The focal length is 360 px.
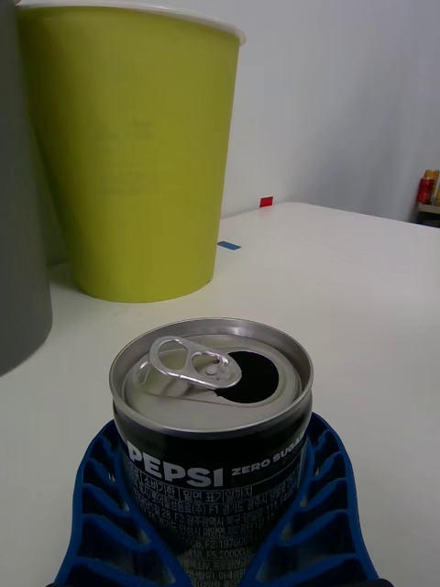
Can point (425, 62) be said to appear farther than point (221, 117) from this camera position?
Yes

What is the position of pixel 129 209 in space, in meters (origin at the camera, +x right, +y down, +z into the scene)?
(-0.075, -0.072, 0.303)

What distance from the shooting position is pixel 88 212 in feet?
1.01

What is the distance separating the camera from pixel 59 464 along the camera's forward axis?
186mm

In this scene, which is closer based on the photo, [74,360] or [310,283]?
[74,360]

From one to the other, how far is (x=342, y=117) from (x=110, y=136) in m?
0.72

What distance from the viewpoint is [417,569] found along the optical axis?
144 mm

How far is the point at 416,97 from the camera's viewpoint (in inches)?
43.53

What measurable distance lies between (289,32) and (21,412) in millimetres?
691

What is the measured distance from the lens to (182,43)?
0.25 m

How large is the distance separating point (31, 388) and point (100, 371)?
0.147 feet

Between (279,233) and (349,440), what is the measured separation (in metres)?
0.41

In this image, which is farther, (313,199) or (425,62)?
(425,62)

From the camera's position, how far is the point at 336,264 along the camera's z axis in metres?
0.45

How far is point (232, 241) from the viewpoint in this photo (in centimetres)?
53.1

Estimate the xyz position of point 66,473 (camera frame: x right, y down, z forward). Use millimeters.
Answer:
(-77, 91, 181)

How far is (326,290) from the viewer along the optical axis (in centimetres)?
38.2
